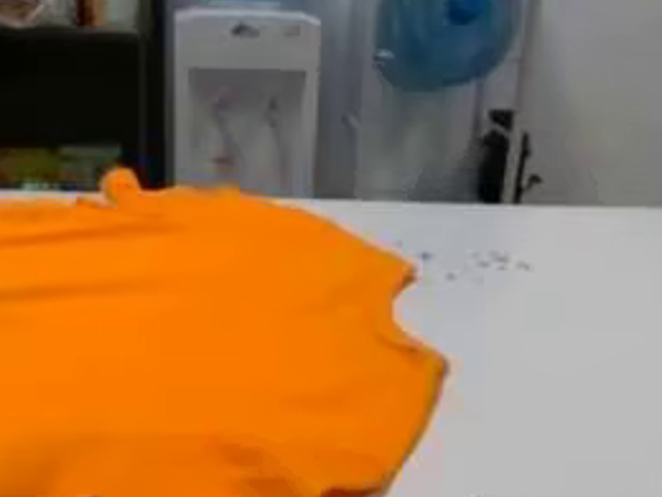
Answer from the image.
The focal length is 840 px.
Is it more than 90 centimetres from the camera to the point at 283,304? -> No
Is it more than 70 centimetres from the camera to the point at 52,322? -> No
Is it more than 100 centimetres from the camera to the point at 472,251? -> No
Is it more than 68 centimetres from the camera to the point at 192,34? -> Yes
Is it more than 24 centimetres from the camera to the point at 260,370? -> Yes
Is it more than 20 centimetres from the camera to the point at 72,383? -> Yes
